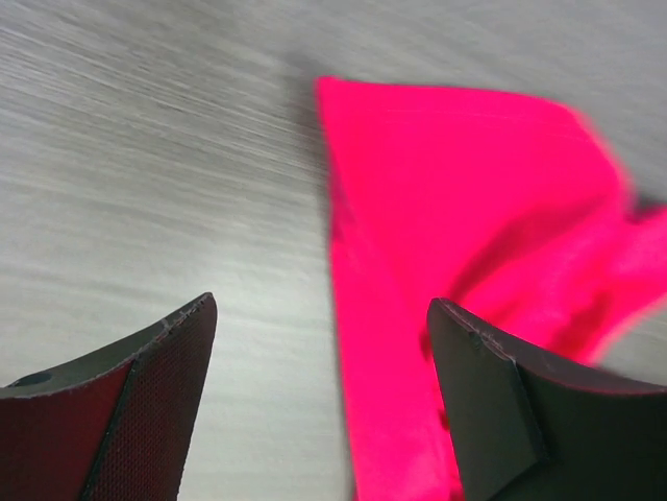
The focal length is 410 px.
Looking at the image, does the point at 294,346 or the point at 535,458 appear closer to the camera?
the point at 535,458

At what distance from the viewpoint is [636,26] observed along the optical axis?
0.963ft

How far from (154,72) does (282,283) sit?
0.465 feet

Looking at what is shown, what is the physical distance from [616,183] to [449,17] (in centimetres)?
18.9

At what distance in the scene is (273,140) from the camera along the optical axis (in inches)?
9.52

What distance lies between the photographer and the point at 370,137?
0.841 ft

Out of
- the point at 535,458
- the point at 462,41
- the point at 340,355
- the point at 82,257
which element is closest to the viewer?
the point at 535,458

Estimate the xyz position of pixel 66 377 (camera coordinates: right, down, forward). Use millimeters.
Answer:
(-49, 23, 74)

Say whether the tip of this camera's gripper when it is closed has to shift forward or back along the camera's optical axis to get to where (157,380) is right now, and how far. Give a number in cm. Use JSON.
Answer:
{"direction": "back", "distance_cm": 5.6}

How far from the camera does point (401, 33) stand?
24.6 cm

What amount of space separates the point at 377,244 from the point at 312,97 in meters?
0.103

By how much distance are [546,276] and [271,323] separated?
8.44 inches

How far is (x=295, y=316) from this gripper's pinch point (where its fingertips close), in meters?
0.134

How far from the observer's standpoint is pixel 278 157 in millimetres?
245

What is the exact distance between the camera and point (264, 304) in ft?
0.885

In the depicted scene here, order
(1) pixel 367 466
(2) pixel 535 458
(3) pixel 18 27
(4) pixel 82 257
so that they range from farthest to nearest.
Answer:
1. (1) pixel 367 466
2. (4) pixel 82 257
3. (3) pixel 18 27
4. (2) pixel 535 458

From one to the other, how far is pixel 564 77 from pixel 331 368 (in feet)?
0.876

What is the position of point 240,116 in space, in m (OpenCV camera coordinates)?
(-0.054, -0.078, 0.233)

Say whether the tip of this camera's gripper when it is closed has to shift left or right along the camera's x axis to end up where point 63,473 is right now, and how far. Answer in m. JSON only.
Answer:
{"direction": "left", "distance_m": 0.039}

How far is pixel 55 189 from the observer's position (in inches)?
8.50

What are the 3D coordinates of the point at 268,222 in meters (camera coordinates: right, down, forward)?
(-0.041, -0.019, 0.255)

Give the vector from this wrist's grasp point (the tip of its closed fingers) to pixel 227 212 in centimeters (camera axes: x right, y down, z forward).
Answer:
(-6.1, -4.2, 9.7)

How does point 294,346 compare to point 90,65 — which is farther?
point 294,346

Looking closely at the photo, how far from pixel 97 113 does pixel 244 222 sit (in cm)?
9.6

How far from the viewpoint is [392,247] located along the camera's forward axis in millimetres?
282

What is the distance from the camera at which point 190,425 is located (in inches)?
4.59

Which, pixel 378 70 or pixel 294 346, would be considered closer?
pixel 378 70
